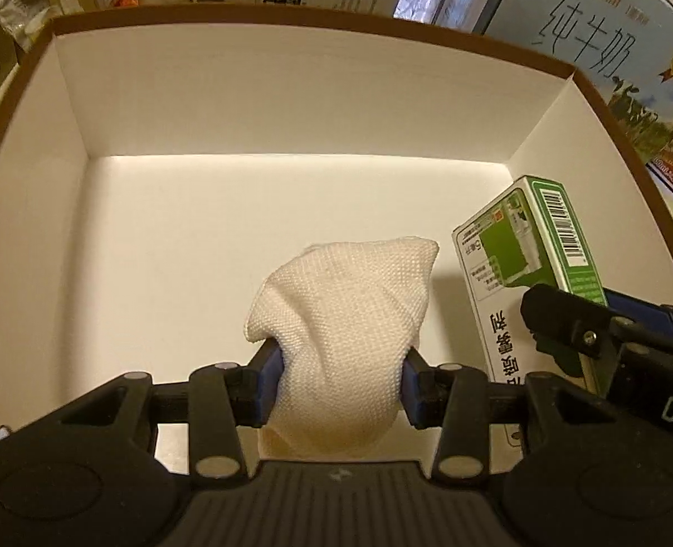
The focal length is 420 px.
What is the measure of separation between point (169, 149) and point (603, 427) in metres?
0.276

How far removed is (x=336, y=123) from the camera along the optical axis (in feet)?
0.860

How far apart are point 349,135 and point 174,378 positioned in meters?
0.191

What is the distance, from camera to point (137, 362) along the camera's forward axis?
0.203 m

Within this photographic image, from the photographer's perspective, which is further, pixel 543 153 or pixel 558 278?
pixel 543 153

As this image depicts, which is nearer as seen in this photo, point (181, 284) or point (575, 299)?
point (575, 299)

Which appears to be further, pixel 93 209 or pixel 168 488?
pixel 93 209

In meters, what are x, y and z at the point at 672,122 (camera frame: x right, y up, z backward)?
(0.350, 0.150, -0.306)

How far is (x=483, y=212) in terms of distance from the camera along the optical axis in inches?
7.32

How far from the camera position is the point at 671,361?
7.9 cm

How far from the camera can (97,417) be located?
0.255ft

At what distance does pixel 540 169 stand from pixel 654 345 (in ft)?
0.760

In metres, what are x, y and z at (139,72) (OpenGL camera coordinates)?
(-0.111, 0.110, -0.194)

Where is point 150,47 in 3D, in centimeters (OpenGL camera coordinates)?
(-10.0, 11.8, -18.2)

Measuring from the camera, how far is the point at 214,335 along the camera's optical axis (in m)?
0.220

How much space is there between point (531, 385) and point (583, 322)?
0.057 meters

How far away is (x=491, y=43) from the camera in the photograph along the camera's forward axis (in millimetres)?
215

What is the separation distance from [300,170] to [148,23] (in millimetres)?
144

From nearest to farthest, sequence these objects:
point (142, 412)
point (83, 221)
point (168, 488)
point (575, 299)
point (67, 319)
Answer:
1. point (168, 488)
2. point (142, 412)
3. point (575, 299)
4. point (67, 319)
5. point (83, 221)

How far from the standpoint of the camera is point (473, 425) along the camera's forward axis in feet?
0.244

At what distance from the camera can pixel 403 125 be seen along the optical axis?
27.3cm

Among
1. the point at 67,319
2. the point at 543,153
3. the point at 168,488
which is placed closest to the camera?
the point at 168,488

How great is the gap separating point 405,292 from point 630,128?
0.358 metres
